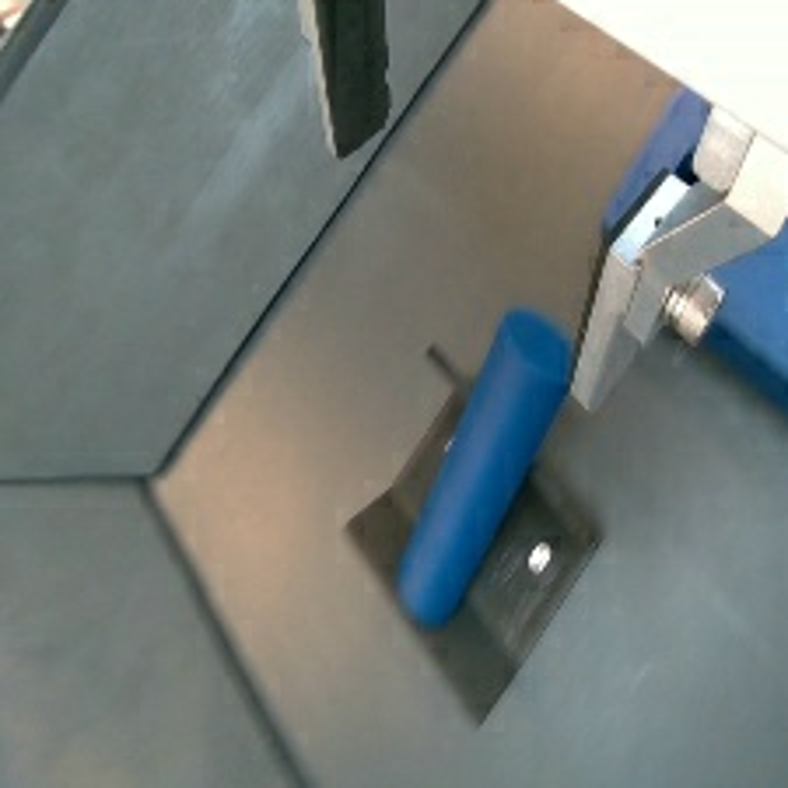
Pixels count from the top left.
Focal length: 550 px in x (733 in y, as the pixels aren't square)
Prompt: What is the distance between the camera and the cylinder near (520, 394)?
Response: 9.8 inches.

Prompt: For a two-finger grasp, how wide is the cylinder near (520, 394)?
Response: 1.6 inches.

